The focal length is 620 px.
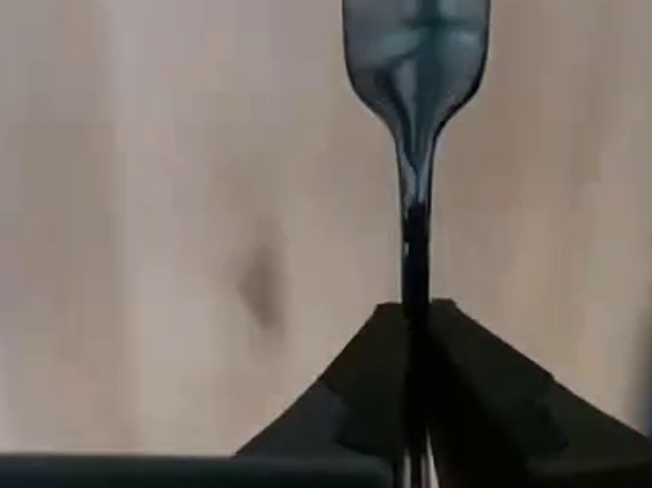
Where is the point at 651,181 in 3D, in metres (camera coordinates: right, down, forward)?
(0.087, -0.017, 0.159)

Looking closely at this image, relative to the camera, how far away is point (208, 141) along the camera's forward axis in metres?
0.165

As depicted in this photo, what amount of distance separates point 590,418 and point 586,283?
11.6 centimetres

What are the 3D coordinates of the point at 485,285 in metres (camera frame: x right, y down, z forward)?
(0.045, 0.012, 0.172)

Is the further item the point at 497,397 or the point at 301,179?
the point at 301,179

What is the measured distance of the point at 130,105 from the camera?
0.163 metres

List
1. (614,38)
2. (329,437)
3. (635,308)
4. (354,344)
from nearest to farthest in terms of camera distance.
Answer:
(329,437) → (354,344) → (614,38) → (635,308)

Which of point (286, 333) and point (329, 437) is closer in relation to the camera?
point (329, 437)

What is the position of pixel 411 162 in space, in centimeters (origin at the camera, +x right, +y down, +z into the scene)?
(1.3, -1.3, 9.6)

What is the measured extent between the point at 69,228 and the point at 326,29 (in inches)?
3.55

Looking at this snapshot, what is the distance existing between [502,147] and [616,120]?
1.18 inches

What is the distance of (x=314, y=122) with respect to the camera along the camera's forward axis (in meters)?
0.161

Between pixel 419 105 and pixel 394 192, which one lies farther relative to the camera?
pixel 394 192

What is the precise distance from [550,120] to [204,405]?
0.131 m

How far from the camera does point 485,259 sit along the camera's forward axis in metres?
0.169

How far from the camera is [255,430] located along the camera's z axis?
0.637 ft

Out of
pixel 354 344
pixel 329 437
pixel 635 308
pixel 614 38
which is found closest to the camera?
pixel 329 437

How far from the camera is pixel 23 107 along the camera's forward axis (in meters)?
0.166

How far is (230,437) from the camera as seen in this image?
0.196 m

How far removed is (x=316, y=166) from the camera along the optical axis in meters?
0.165

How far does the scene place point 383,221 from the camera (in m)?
0.168

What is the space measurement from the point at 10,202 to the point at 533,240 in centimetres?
14.5

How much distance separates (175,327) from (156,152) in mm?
52
